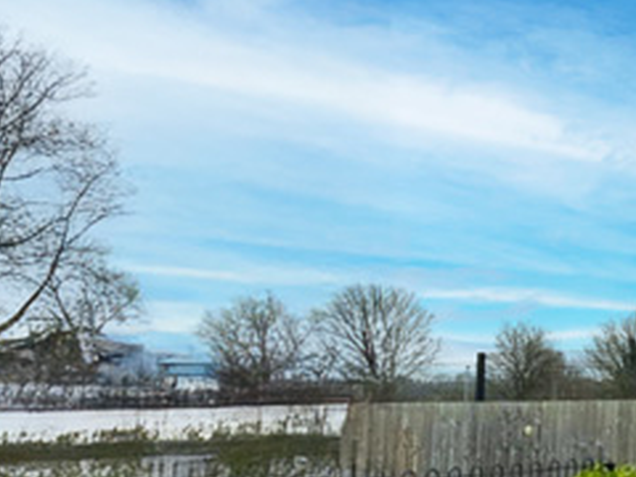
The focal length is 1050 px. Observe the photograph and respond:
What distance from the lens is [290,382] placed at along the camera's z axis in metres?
20.7

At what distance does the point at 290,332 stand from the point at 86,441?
32.1 feet

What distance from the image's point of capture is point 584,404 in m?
12.3

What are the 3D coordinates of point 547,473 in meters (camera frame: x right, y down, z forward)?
(2.31, 2.35, 10.20)

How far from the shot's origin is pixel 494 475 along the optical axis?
9898 millimetres

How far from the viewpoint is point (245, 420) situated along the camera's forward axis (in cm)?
1750

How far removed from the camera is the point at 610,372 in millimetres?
18613

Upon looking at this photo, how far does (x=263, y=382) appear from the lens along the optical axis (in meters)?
20.1

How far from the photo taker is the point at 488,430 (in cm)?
1351

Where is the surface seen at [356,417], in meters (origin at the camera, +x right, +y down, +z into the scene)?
(0.71, 2.65, 15.85)

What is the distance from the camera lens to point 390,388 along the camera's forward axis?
18.8 m

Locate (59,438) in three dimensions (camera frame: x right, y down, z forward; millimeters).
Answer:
(-3192, 2727, 15687)

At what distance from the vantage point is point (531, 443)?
42.6ft
